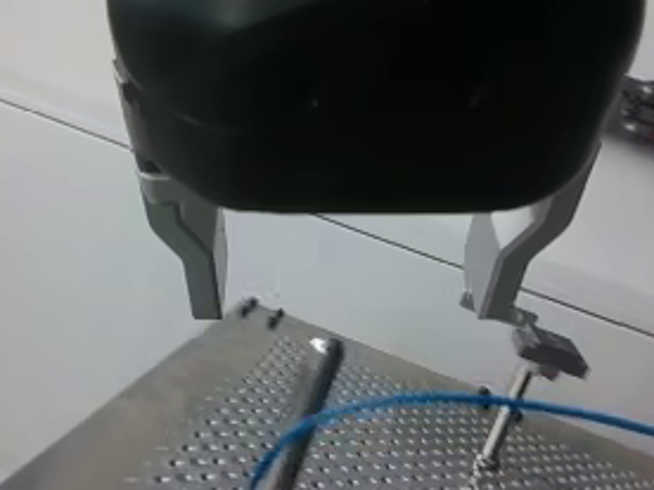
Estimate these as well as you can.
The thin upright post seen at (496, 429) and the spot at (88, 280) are 93cm apart.
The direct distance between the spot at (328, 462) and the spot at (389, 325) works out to 73cm.
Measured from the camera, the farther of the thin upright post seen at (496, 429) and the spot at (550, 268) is the spot at (550, 268).
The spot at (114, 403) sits 45cm from the camera.
